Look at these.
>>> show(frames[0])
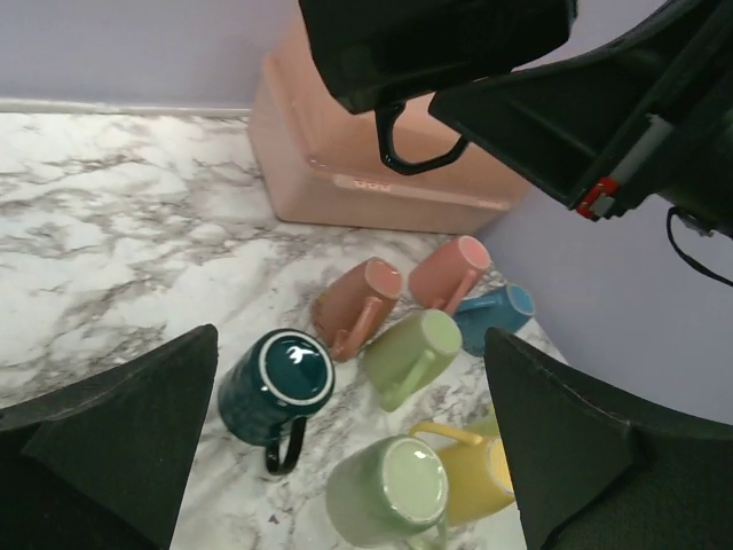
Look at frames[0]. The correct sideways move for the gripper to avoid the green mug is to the left.
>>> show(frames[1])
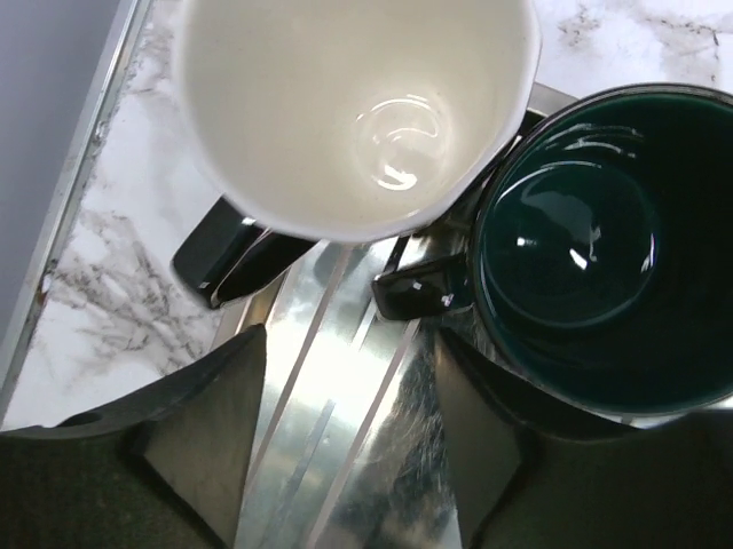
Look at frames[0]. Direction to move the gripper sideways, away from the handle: left.
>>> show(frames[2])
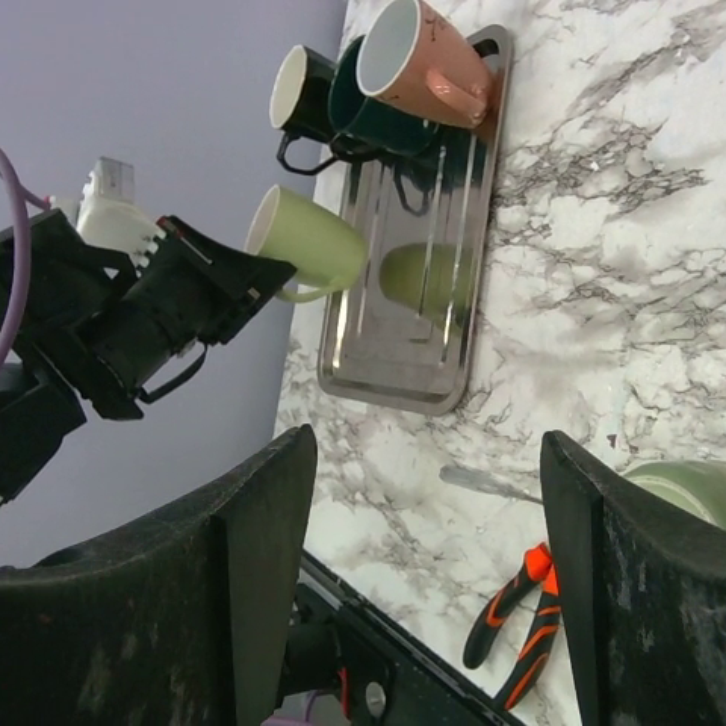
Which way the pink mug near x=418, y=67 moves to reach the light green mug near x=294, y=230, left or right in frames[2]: left.
